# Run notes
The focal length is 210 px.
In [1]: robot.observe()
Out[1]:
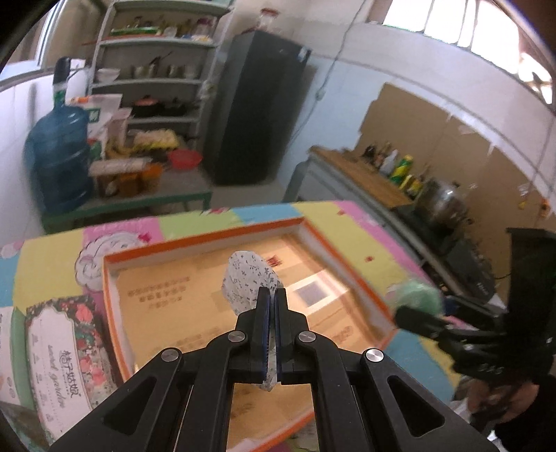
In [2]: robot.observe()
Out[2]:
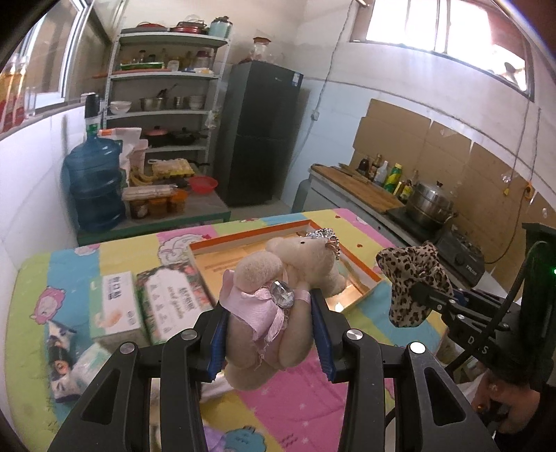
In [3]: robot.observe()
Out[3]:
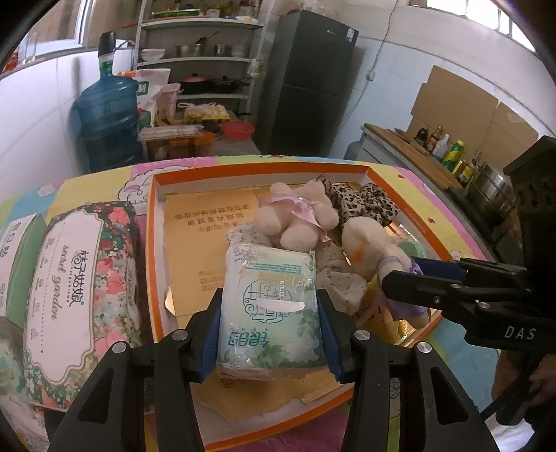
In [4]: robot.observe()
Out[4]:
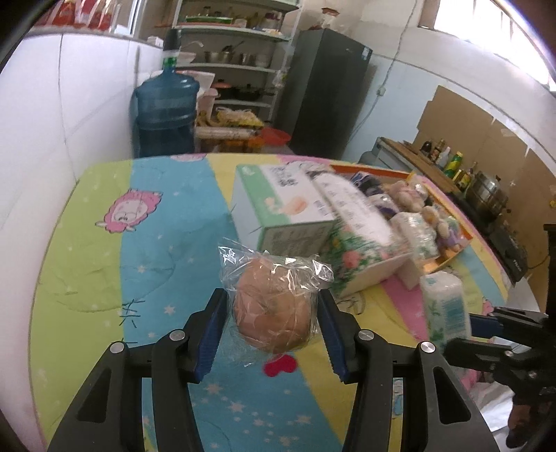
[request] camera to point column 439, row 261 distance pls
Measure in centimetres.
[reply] 27.8cm
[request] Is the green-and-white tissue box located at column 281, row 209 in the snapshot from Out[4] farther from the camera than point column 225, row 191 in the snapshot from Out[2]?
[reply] no
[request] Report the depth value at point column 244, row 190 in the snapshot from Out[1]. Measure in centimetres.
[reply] 205.5cm
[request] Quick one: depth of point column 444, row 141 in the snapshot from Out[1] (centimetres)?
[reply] 90.4cm
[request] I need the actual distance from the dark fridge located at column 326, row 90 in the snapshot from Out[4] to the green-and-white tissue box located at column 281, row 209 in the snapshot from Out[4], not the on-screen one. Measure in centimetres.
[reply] 199.2cm
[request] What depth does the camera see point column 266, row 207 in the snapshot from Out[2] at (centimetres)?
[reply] 237.1cm
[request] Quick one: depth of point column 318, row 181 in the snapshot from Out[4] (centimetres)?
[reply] 23.0cm
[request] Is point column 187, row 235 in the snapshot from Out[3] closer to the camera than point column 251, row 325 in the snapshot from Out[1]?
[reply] no
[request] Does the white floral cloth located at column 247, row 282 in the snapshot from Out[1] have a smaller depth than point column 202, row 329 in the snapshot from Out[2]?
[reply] no
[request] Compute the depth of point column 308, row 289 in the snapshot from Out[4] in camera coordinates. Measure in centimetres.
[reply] 10.7cm
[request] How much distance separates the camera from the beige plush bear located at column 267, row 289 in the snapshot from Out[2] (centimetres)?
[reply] 10.7cm
